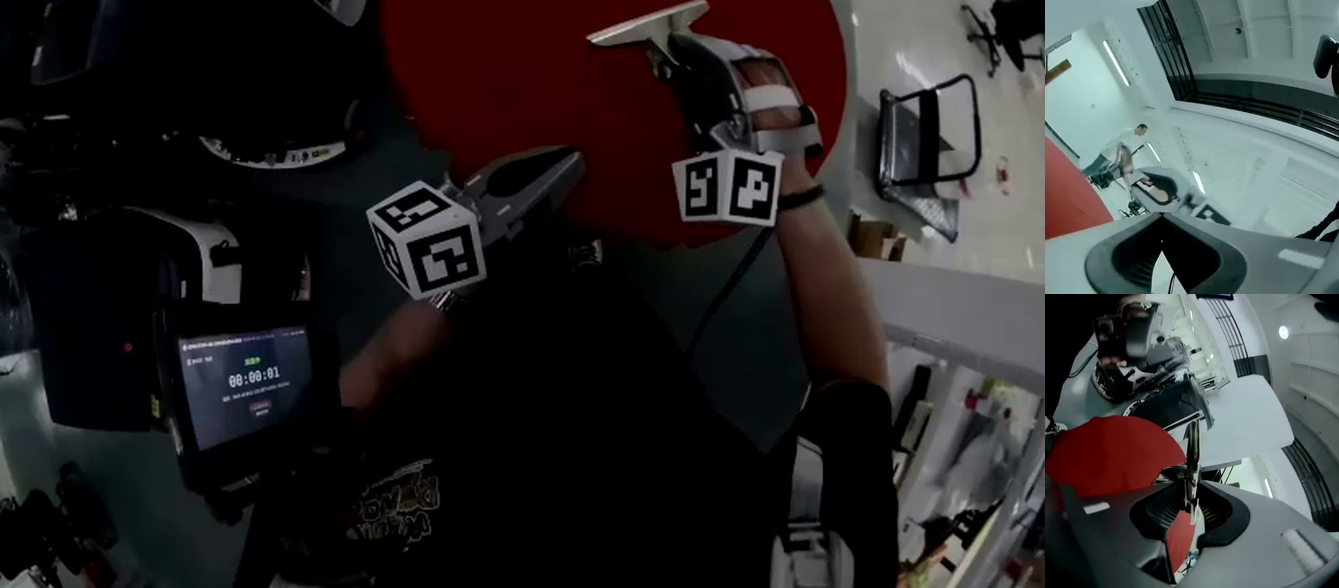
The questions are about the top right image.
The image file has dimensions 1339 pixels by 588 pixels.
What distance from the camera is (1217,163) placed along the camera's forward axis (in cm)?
292.7

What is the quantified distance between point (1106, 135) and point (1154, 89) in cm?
186.9

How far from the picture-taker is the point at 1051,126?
6.433 feet

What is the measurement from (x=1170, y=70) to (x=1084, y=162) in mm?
3473

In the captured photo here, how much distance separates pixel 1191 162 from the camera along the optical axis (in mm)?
3775

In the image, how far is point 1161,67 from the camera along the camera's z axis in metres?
2.58

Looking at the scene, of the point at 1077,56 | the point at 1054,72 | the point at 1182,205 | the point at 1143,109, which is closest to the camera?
the point at 1182,205

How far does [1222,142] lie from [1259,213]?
128.4cm

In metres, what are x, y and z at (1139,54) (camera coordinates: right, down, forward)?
(-0.954, -1.844, 2.162)

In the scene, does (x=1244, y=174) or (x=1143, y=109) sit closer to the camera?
(x=1244, y=174)

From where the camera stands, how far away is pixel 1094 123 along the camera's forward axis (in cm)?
280.8

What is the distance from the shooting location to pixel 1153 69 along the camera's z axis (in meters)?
2.49

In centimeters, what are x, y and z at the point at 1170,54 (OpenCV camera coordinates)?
(-44.5, -226.2, 284.1)

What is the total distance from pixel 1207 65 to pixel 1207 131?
3704 mm

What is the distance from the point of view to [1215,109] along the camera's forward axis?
2.32 m

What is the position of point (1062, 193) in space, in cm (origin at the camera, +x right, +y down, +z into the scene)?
(-54.9, 20.9, 38.6)

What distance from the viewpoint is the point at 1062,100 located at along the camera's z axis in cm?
199.5

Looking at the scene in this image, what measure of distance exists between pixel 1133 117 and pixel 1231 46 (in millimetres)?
3780

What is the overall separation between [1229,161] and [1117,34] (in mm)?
3410

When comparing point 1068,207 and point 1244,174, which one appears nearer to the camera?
point 1068,207

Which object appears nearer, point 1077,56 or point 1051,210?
point 1051,210

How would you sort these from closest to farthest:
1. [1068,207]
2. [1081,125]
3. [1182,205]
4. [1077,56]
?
[1182,205]
[1068,207]
[1077,56]
[1081,125]

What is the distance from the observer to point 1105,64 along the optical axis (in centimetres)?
244.0
